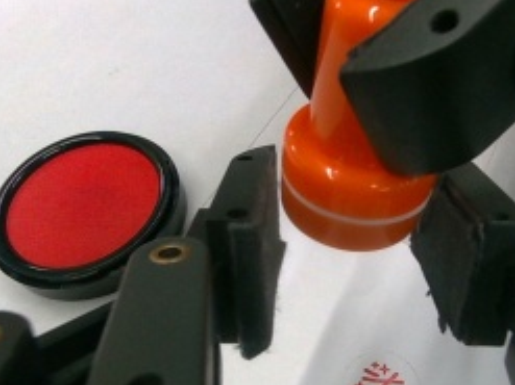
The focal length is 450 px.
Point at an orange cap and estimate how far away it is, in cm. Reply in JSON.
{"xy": [376, 196], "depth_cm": 7.9}
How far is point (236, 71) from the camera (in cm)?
21.8
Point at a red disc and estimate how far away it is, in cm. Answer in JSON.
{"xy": [82, 209], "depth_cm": 16.3}
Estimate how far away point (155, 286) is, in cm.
6.5
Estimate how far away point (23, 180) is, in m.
0.170
